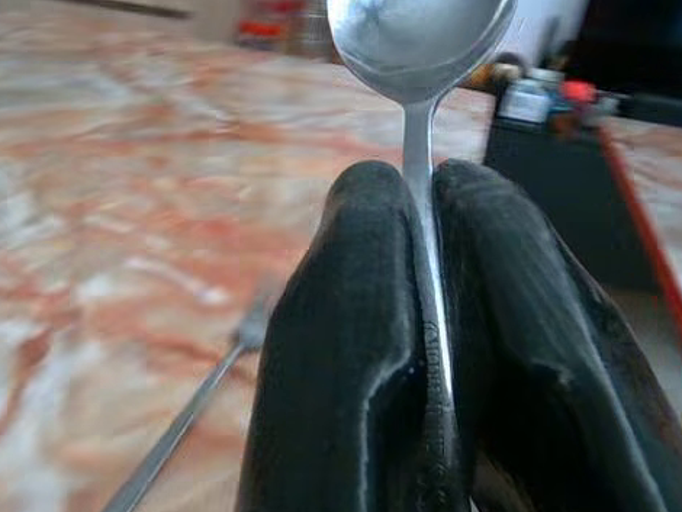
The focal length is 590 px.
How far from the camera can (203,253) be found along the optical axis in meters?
0.400

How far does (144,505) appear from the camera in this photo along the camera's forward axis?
225mm

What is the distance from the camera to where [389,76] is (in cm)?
12.1

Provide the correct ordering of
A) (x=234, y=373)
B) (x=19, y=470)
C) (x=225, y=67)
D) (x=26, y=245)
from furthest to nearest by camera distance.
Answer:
(x=225, y=67) → (x=26, y=245) → (x=234, y=373) → (x=19, y=470)

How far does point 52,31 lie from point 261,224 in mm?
1007

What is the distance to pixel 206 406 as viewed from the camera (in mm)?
272

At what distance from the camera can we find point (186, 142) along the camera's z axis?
0.574 meters

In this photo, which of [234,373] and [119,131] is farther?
[119,131]

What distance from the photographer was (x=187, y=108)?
68.4cm

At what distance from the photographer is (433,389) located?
0.231ft

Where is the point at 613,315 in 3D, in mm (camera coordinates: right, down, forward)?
(31, 7, 67)

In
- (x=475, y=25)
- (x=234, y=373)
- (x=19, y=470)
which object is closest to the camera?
(x=475, y=25)

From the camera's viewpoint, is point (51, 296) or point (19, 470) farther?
point (51, 296)

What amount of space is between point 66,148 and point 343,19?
49.0 centimetres

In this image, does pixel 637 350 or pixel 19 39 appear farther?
pixel 19 39

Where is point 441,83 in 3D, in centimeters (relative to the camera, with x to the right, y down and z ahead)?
(2.0, -3.5, 11.8)

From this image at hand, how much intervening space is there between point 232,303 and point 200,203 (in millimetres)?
143

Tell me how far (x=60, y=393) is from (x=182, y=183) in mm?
258

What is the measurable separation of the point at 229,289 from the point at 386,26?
264 mm

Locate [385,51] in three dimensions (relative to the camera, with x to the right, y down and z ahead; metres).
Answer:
(0.009, -0.043, 0.121)

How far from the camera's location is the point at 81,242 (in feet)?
1.287

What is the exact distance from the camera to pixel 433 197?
9.2 cm

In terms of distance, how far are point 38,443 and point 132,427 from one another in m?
0.037
